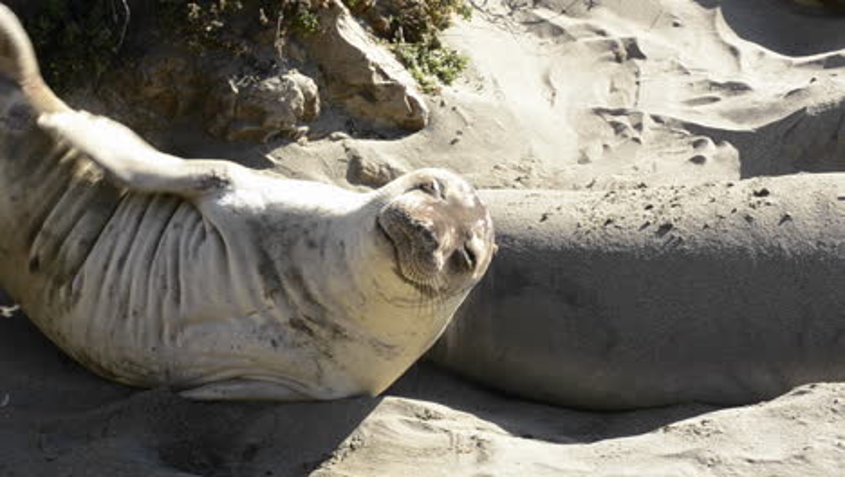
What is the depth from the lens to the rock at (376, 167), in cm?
1118.7
